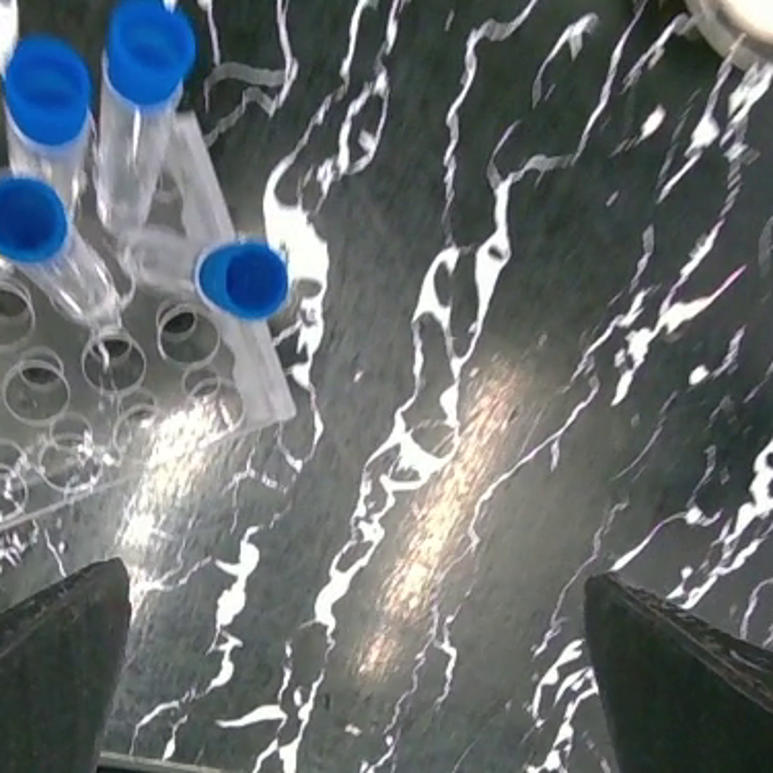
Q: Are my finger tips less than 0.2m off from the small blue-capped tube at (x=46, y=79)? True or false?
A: True.
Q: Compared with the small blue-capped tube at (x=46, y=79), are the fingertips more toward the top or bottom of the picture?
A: Bottom.
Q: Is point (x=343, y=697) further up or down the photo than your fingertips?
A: Down.
